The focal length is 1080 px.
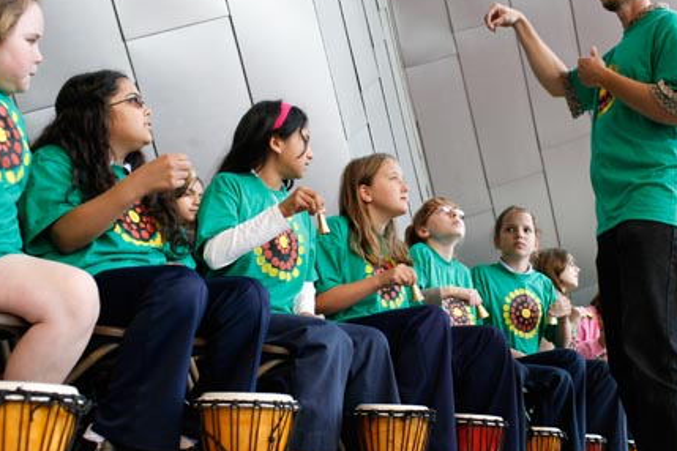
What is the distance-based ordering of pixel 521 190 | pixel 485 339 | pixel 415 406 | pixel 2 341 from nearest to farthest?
1. pixel 2 341
2. pixel 415 406
3. pixel 485 339
4. pixel 521 190

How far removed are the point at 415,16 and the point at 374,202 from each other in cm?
249

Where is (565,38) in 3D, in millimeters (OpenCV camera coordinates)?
(1402, -1154, 6623)

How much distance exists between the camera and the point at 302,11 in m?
4.38

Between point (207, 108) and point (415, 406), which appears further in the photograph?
point (207, 108)

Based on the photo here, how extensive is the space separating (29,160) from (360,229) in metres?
1.60

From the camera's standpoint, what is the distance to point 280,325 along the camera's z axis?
9.78 feet

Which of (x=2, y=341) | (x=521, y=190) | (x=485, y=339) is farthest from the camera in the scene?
(x=521, y=190)

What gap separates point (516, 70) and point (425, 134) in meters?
0.75

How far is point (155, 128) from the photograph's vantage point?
13.1ft

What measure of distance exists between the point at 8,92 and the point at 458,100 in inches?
166

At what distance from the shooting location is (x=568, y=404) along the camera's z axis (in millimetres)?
4189

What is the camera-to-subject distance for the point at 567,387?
4.16 m

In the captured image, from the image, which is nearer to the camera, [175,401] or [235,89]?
[175,401]

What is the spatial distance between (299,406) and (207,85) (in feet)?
6.17

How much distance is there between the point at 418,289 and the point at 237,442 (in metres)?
1.74

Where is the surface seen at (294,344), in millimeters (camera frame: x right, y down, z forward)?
(-119, 322, 2934)

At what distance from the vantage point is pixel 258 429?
93.9 inches

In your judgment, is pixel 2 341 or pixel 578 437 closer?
pixel 2 341

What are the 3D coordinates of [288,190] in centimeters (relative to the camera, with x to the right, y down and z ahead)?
(-17, -12, 363)

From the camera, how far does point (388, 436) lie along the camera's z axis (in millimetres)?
2902

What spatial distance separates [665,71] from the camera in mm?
2812

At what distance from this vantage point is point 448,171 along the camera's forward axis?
6.36m
